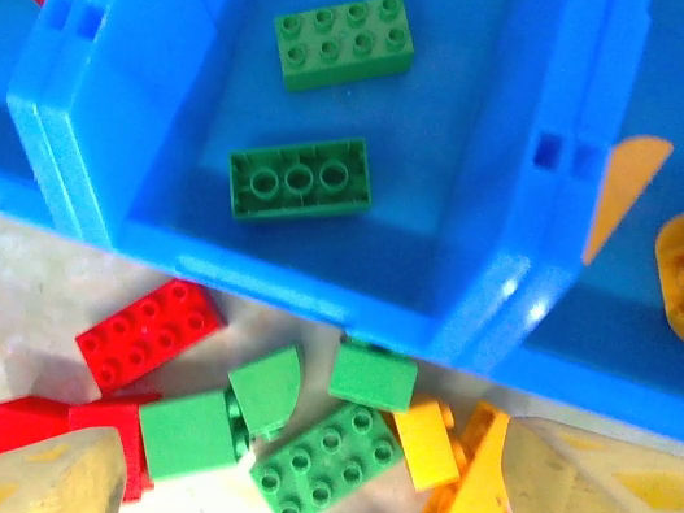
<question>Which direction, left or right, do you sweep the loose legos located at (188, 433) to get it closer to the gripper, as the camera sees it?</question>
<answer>Right.</answer>
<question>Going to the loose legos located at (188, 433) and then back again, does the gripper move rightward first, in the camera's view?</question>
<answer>No.</answer>
